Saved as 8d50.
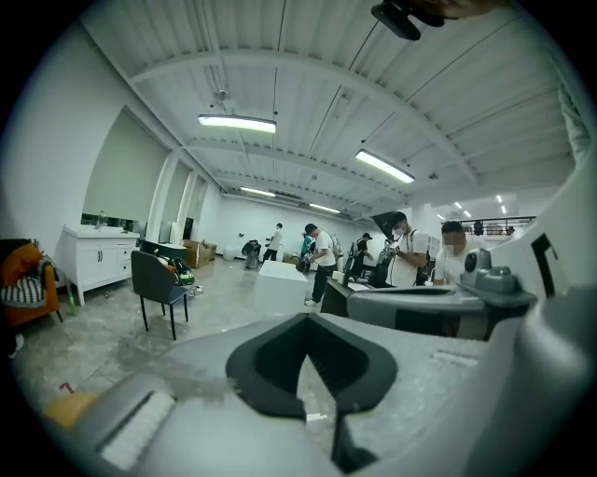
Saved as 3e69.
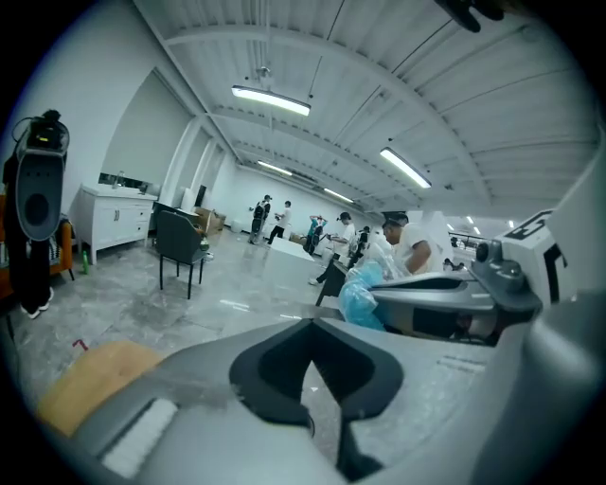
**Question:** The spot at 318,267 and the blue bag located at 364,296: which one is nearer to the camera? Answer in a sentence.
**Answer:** That's the blue bag located at 364,296.

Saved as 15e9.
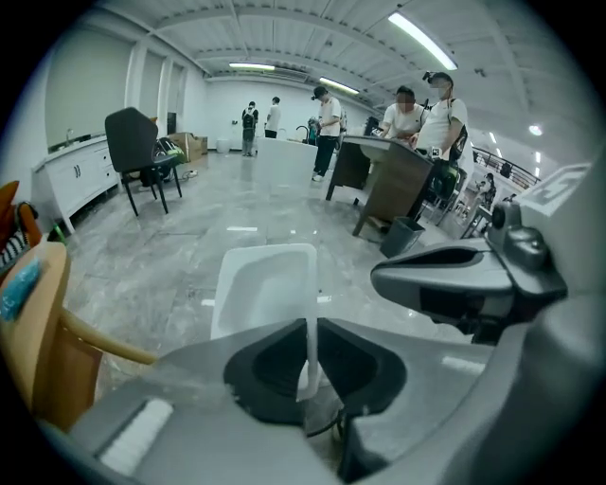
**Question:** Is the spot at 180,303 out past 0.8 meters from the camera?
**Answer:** No

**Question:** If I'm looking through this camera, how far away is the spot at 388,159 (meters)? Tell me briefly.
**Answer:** Around 0.76 meters.

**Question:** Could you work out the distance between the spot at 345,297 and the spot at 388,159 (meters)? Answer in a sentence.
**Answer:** That's roughly 0.87 meters.

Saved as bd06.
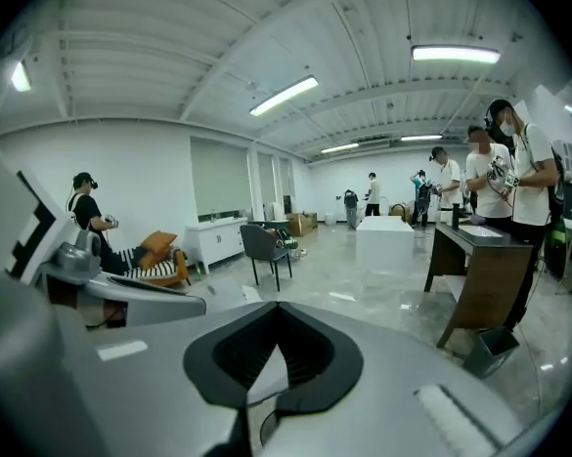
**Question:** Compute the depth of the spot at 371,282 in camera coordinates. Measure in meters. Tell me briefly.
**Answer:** Depth: 1.55 meters.

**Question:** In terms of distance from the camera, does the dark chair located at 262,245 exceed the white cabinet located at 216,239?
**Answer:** No

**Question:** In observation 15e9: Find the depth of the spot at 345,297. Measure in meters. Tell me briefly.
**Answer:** Estimated at 0.67 meters.

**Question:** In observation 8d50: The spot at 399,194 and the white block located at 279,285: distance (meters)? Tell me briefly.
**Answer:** Around 3.63 meters.

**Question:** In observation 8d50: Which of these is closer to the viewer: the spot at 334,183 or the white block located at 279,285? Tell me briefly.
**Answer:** Closer: the white block located at 279,285

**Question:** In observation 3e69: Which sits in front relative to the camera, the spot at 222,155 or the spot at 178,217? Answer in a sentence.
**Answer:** I'd say the spot at 178,217.

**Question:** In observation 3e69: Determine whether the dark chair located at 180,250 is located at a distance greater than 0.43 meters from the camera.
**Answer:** Yes

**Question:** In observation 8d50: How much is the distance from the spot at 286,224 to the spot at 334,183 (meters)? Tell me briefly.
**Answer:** Straight line: 2.33 meters.

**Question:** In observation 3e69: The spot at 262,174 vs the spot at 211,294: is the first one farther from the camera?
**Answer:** Yes

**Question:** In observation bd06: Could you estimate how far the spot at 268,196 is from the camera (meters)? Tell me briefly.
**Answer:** Estimated at 4.32 meters.

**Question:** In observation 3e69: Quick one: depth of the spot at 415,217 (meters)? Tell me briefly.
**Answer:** Close to 3.51 meters.

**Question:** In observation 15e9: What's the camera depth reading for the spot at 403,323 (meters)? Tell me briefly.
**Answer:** Around 0.60 meters.

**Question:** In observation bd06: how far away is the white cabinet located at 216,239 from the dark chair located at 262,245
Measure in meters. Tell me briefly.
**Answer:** Somewhere around 1.23 meters.

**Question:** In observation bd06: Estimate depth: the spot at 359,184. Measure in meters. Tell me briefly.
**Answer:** 4.80 meters or so.

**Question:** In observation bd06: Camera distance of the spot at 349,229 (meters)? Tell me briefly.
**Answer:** Around 4.40 meters.

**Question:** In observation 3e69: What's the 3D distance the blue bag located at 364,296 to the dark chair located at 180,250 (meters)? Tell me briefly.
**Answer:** Roughly 1.41 meters.

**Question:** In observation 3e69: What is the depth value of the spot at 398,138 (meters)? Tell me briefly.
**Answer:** Roughly 1.72 meters.

